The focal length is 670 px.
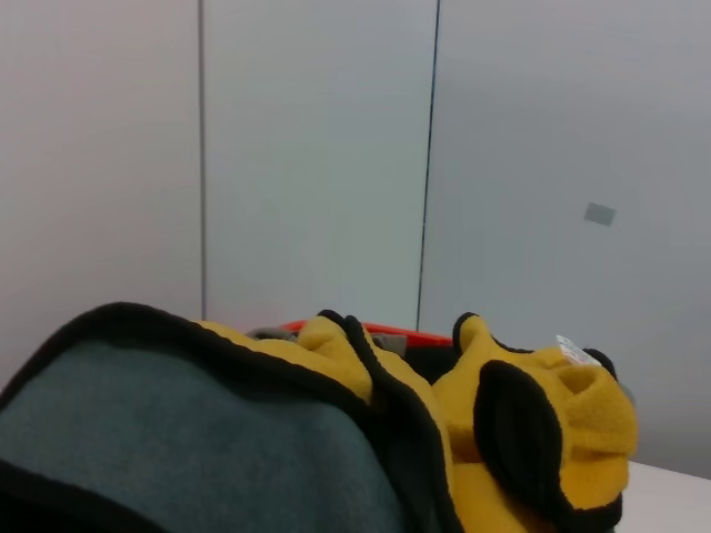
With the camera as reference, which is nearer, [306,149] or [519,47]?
[306,149]

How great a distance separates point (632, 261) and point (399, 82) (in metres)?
0.310

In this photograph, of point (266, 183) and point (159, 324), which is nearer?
point (159, 324)

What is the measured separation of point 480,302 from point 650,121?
0.853 feet

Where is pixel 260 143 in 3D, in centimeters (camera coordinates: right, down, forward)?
(-6.5, -9.3, 50.2)

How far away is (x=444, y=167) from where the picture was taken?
2.501 feet

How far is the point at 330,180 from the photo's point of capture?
1.947 feet

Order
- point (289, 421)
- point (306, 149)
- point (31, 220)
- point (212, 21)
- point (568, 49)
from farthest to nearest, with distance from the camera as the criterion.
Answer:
point (568, 49), point (306, 149), point (212, 21), point (31, 220), point (289, 421)

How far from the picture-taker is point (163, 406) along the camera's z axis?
269 millimetres

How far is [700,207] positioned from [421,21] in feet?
1.112

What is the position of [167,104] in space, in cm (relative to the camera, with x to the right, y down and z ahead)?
(-11.1, -10.1, 41.9)

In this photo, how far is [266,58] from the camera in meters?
0.493

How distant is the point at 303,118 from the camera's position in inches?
21.41

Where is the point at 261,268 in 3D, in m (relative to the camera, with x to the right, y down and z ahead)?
(-0.067, -0.001, 0.528)

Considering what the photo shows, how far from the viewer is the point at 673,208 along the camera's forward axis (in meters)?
0.698

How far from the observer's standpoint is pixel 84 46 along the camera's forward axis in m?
0.363

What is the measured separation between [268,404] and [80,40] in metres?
0.221

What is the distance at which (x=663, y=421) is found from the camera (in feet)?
2.448

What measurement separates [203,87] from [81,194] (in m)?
0.116

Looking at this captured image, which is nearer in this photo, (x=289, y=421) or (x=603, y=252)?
(x=289, y=421)

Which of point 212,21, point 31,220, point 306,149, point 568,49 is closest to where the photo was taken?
point 31,220

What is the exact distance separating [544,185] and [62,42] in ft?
1.727

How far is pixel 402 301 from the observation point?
2.520 ft
